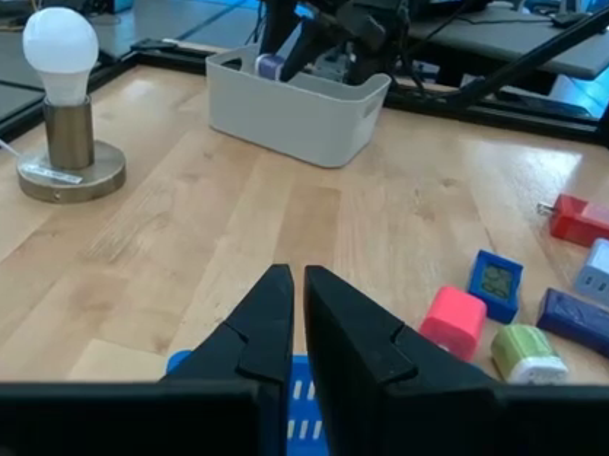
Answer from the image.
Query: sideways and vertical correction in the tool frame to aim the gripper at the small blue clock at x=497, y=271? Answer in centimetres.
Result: right: 18.5cm / down: 12.9cm
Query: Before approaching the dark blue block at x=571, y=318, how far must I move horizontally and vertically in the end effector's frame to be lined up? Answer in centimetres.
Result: right: 21.5cm / down: 13.7cm
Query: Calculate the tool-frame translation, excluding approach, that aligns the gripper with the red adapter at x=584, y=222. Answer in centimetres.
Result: right: 30.2cm / down: 11.6cm
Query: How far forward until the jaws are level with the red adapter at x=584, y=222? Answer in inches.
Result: approximately 12.3in
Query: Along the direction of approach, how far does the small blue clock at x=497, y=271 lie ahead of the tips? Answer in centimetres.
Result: approximately 23.9cm
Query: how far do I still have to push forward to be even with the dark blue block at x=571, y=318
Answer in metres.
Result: approximately 0.186m
